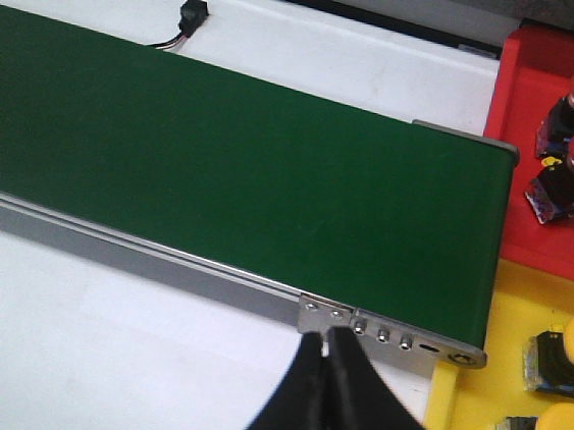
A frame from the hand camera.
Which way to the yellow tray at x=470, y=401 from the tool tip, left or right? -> right
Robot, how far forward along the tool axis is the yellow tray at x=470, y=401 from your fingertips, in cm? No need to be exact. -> 18 centimeters
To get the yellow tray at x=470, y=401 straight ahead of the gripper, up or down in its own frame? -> down
